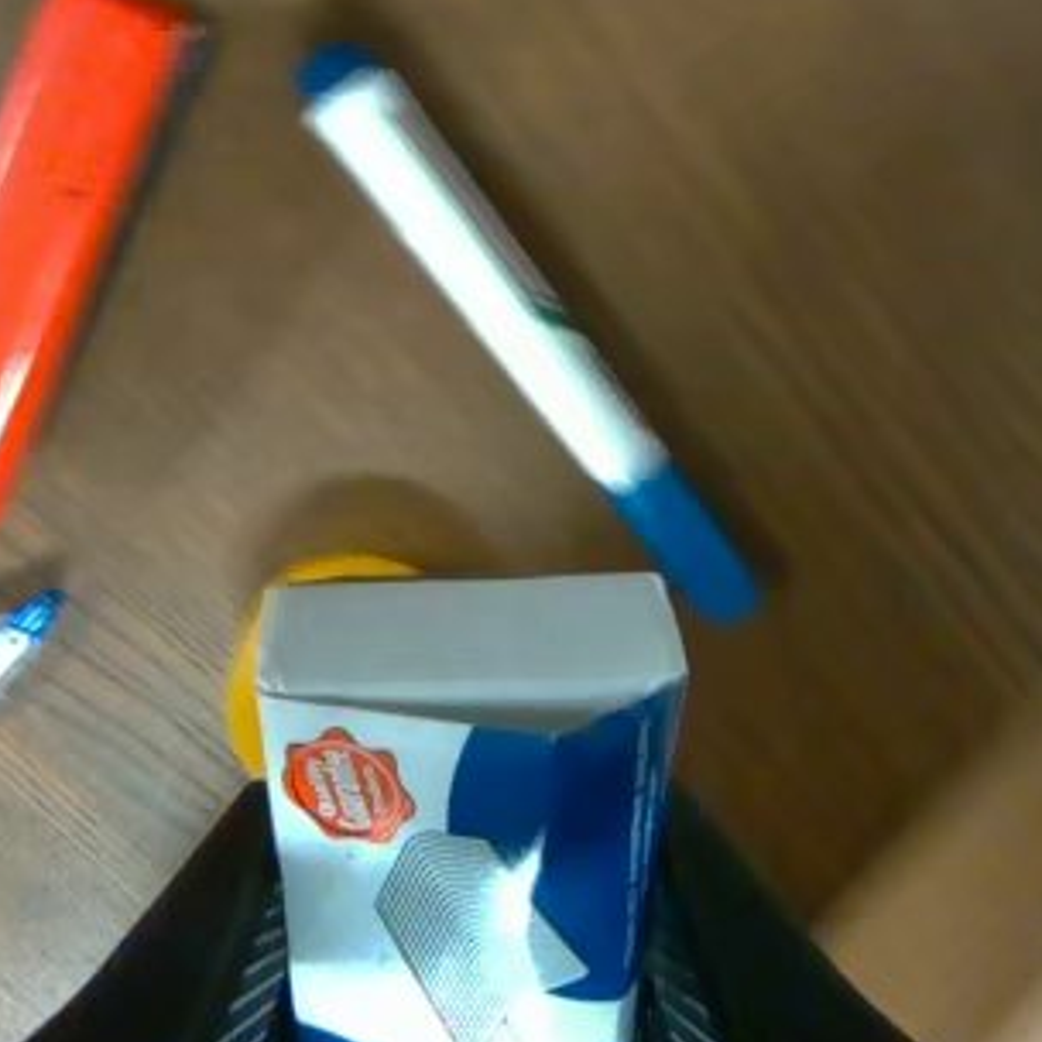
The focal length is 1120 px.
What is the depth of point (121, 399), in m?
0.230
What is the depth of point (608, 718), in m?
0.073
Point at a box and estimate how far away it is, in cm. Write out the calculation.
Position in the image: (467, 697)
Endpoints: (275, 821), (662, 812)
Apparent span = sqrt((662 - 275)**2 + (821 - 812)**2) = 387 px
Physical span ~ 2.7 cm
Distance = focal length * physical span / apparent span = 1120 * 2.7 / 387 = 7.8 cm
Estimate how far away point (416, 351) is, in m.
0.230
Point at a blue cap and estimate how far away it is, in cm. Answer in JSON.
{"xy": [697, 556], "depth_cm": 23.3}
